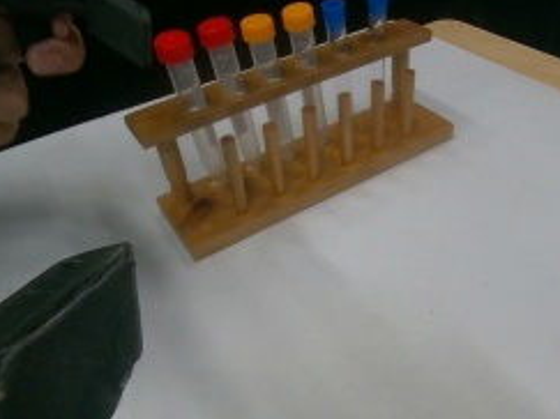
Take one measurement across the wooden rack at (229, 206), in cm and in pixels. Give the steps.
Actual span ~ 19.5 cm
Edge pixels: (172, 183), (412, 88)
Span in pixels = sqrt((412 - 172)**2 + (183 - 88)**2) = 258 px
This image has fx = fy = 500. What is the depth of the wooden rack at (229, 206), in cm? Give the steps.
Depth = focal length * actual span / span in pixels = 500 * 19.5 / 258 = 37.8 cm
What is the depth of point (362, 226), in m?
0.36
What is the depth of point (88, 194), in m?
0.41
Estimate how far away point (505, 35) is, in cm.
160.6
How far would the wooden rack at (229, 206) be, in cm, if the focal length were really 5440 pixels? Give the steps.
Depth = focal length * actual span / span in pixels = 5440 * 19.5 / 258 = 411.2 cm
